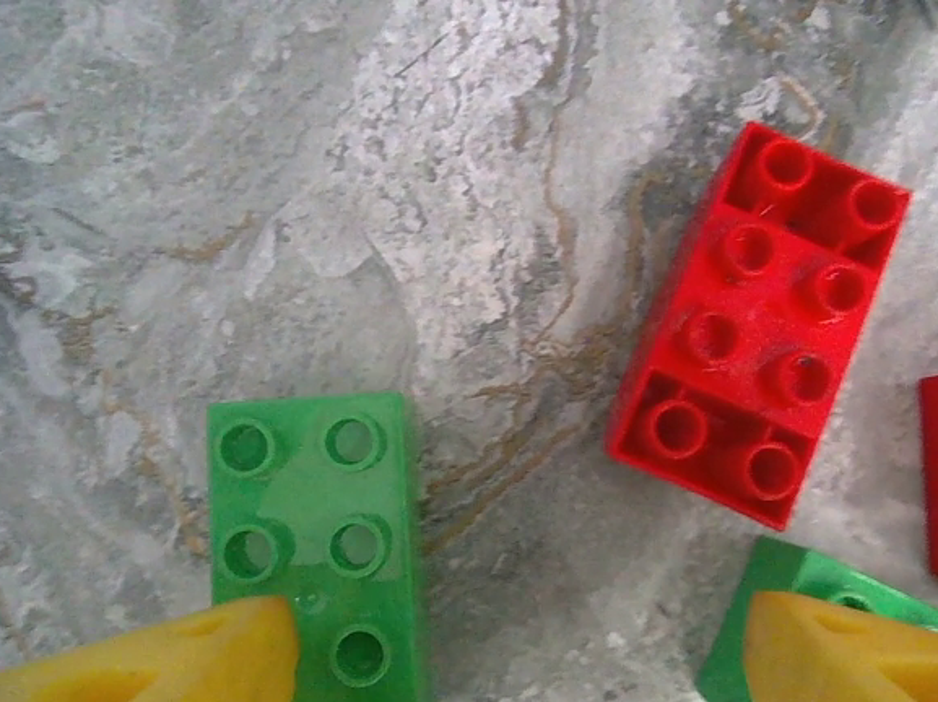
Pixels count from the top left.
Input: How far would my fingertips travel in a straight line to get to the green brick at (319, 559)? Roughly is fine.
Output: 3 cm
Input: How far ahead along the tool axis is the red brick at (761, 324) from the TCP? Roughly is fine.
Output: 3 cm
Input: The gripper must shift which way to line up with the red brick at (761, 324), left or right?
Output: Right
